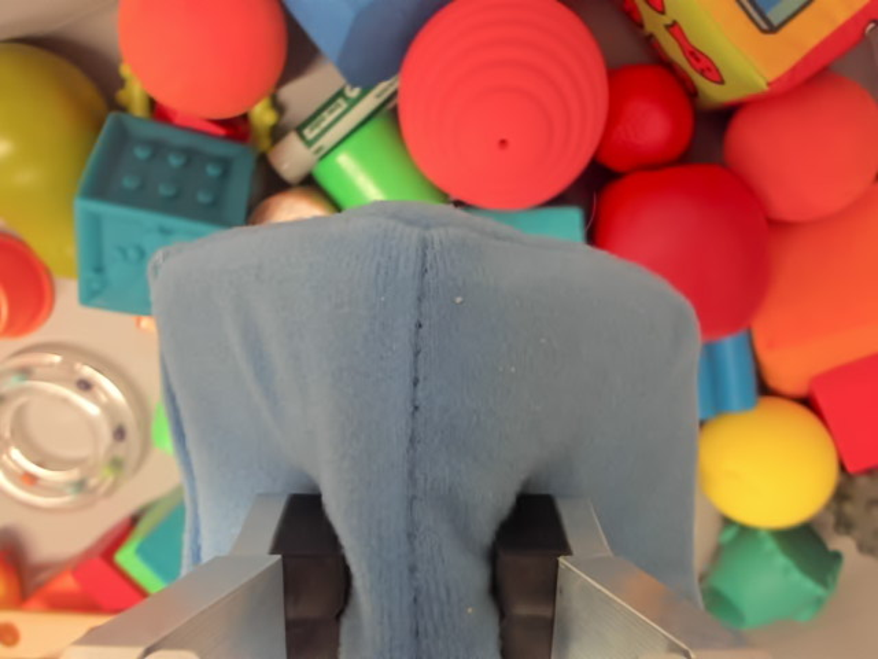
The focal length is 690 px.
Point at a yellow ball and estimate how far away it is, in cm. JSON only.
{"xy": [766, 460], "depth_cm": 31.4}
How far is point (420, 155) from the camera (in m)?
0.266
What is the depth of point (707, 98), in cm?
27.8
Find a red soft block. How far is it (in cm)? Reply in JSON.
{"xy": [845, 390], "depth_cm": 31.6}
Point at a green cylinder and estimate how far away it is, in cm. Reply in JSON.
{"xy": [371, 168], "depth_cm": 28.1}
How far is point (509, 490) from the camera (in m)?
0.107
